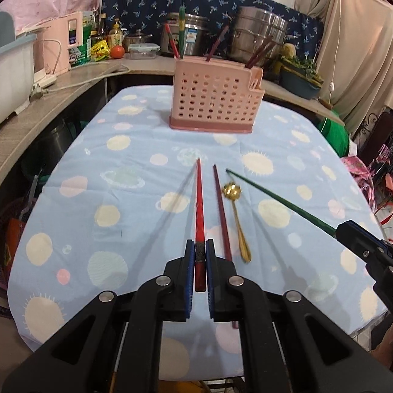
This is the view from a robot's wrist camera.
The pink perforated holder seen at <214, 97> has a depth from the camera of 31 centimeters.
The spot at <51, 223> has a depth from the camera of 19 centimeters.
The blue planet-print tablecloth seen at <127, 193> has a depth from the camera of 24 centimeters.
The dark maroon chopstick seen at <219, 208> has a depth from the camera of 25 centimeters.
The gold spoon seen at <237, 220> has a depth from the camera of 24 centimeters.
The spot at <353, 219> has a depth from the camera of 27 centimeters.
